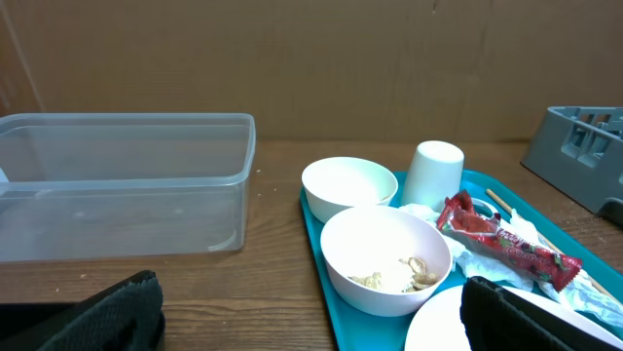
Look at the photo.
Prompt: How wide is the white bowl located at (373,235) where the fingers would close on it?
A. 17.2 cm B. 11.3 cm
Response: B. 11.3 cm

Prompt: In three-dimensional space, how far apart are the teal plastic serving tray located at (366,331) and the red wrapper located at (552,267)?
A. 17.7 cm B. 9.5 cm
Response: A. 17.7 cm

